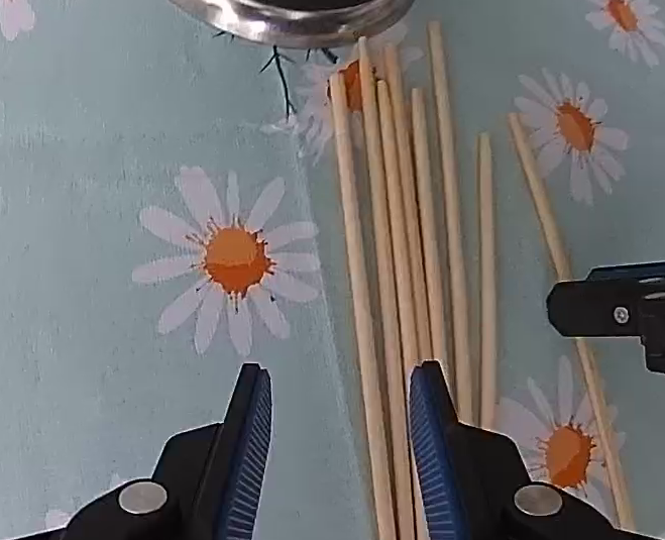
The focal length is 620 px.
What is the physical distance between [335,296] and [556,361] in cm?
8.6

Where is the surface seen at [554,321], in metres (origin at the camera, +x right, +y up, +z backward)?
(0.077, -0.019, -0.208)

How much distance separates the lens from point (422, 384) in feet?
0.38

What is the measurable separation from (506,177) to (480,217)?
2.3cm

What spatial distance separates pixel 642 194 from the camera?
25.0 cm

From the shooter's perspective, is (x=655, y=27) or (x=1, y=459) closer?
(x=1, y=459)

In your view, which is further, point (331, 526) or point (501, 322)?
point (501, 322)

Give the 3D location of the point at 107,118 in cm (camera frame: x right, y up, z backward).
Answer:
(-6.9, 4.5, -17.7)

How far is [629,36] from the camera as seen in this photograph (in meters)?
0.28

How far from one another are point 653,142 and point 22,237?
265 mm

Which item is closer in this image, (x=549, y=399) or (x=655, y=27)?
(x=549, y=399)

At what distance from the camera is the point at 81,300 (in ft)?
0.53

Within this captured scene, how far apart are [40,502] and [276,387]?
0.245 ft

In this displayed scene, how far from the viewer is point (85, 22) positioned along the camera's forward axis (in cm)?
18.1

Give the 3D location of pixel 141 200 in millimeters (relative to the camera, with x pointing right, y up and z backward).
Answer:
(-56, 20, -175)

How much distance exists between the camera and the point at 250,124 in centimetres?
19.3

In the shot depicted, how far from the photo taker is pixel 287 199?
0.19 meters

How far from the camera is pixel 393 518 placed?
0.575 feet

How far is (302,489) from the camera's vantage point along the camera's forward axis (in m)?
0.17

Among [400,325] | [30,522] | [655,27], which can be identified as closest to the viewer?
[30,522]

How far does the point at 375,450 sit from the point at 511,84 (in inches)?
6.04

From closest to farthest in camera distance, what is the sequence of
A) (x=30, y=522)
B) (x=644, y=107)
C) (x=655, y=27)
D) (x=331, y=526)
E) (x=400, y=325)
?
1. (x=30, y=522)
2. (x=331, y=526)
3. (x=400, y=325)
4. (x=644, y=107)
5. (x=655, y=27)

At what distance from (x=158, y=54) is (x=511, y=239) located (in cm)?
13.8
